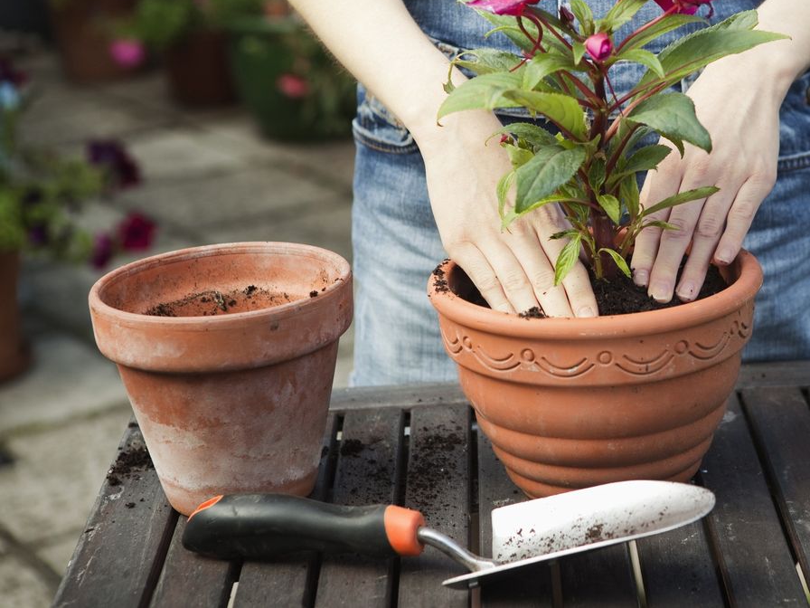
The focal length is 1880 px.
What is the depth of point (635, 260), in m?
1.06
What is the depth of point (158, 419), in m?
1.03
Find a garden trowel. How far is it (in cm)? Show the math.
Position in the image: (409, 526)
Edge pixels: (182, 540), (714, 503)
Size in pixels = √((714 − 182)² + (540 − 503)²) = 533 px
Real size ≈ 28.2 cm
Distance = focal length × real size ÷ size in pixels = 1880 × 28.2 ÷ 533 = 99.5 cm
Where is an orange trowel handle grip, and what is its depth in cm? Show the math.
Position in the image: (297, 528)
Edge pixels: (186, 526), (420, 526)
Size in pixels = 420 − 186 = 234 px
Real size ≈ 12.4 cm
Distance = focal length × real size ÷ size in pixels = 1880 × 12.4 ÷ 234 = 99.6 cm
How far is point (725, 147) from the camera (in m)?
1.08
